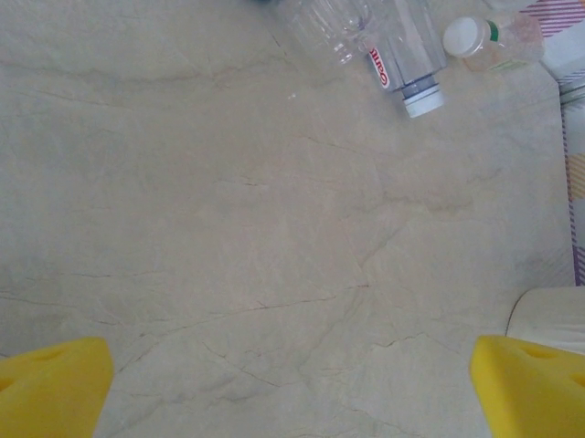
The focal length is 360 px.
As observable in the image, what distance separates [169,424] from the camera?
18.6 centimetres

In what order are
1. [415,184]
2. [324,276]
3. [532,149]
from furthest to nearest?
1. [532,149]
2. [415,184]
3. [324,276]

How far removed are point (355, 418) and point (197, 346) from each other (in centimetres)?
13.7

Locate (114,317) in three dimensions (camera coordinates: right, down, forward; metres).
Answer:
(-0.086, 0.049, 0.178)

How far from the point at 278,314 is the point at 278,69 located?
17.4 cm

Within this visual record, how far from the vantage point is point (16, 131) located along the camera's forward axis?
0.542 feet

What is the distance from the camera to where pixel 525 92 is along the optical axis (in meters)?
0.544

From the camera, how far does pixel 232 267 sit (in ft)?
0.721

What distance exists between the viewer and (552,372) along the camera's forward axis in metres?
0.069

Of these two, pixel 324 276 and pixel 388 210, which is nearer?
pixel 324 276

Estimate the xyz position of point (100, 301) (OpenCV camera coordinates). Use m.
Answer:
(-0.092, 0.040, 0.176)

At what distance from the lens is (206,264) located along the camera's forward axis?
0.690 ft

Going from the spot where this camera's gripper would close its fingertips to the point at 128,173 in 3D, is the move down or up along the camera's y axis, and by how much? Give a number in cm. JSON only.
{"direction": "up", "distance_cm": 6.0}

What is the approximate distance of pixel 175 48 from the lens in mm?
218

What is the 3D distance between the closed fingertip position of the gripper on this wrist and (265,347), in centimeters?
14.1

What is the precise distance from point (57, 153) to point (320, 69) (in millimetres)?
201

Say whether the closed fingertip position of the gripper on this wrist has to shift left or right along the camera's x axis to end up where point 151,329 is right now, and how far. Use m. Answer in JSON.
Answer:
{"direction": "left", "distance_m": 0.072}

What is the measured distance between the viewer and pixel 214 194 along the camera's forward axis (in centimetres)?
22.0

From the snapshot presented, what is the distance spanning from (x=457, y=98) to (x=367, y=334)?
0.301 meters

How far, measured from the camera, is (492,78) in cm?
48.0

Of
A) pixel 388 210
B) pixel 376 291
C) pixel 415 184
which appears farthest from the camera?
pixel 415 184

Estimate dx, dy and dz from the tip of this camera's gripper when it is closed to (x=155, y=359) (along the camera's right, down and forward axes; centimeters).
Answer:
(-7.0, 3.8, 9.4)

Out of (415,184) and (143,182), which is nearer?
(143,182)

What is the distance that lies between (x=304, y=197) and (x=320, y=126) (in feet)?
0.201

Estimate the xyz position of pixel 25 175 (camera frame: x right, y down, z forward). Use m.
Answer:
(-0.122, -0.021, 0.165)

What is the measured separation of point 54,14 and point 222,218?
0.448ft

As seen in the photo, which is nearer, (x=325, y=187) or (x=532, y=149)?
(x=325, y=187)
